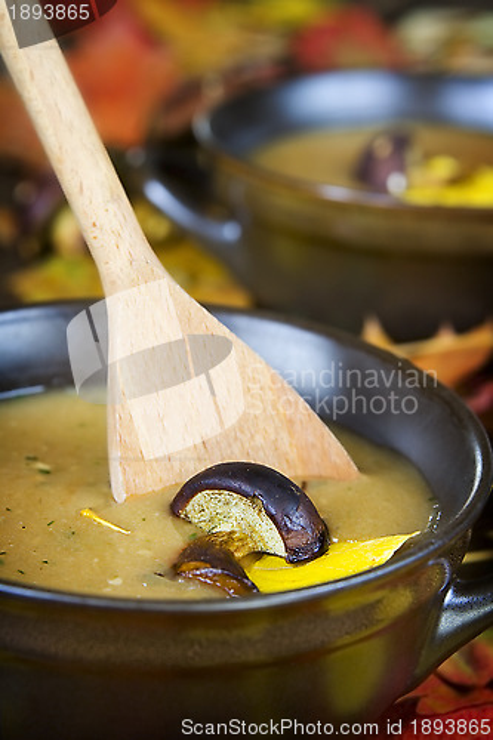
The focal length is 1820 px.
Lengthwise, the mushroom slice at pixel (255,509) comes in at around 0.040 metres.
